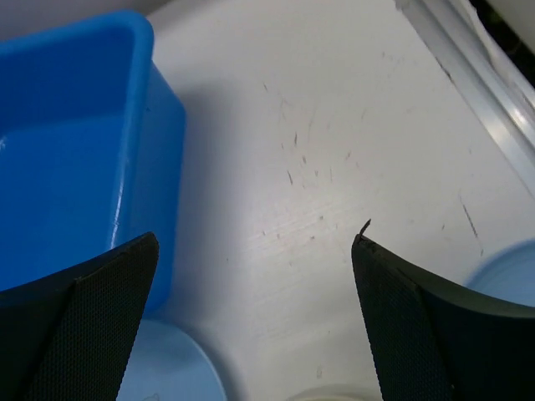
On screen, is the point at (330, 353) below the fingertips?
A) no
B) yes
B) yes
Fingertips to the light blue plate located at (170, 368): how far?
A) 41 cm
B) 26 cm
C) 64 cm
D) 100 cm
B) 26 cm
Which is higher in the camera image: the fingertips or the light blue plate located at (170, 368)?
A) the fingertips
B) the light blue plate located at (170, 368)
A) the fingertips
